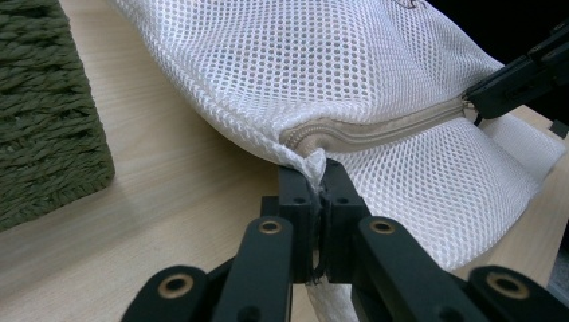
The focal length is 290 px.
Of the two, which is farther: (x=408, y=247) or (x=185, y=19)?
(x=185, y=19)

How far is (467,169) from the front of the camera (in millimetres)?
171

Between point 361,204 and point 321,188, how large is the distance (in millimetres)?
17

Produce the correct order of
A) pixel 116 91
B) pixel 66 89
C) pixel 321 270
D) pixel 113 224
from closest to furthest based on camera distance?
1. pixel 321 270
2. pixel 66 89
3. pixel 113 224
4. pixel 116 91

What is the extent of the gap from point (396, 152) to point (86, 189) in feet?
0.562

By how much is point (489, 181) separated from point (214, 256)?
0.165 meters

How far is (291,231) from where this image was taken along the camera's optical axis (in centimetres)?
7.0

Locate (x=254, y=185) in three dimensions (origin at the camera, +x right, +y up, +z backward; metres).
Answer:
(-0.021, -0.017, -0.202)

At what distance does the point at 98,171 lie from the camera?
0.156 m

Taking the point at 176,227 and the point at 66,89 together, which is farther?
the point at 176,227

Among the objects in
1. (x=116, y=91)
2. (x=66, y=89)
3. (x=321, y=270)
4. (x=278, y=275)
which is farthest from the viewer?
(x=116, y=91)

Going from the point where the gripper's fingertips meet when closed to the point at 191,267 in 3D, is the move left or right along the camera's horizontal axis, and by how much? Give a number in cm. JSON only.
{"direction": "left", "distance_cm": 2.9}

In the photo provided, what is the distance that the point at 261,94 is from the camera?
0.429 ft

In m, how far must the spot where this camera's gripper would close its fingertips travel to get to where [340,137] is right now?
0.028

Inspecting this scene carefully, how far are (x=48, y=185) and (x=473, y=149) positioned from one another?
23.9 cm

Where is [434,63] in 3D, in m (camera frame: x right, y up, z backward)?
(0.102, 0.066, -0.197)

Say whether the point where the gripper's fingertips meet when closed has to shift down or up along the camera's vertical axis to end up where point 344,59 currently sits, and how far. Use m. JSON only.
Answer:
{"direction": "up", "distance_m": 0.059}

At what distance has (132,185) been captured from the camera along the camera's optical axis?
175mm

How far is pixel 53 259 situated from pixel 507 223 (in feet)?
0.760

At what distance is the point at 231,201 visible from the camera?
7.40 inches

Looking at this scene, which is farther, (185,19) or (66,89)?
(185,19)

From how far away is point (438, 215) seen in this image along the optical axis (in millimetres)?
137

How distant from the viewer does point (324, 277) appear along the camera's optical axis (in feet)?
0.289

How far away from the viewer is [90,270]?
139mm

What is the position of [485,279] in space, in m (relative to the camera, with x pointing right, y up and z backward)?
(0.039, -0.023, -0.056)

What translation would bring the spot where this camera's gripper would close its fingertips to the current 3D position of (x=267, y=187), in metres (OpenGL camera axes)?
(-0.021, -0.011, -0.090)

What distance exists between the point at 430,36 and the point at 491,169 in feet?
0.326
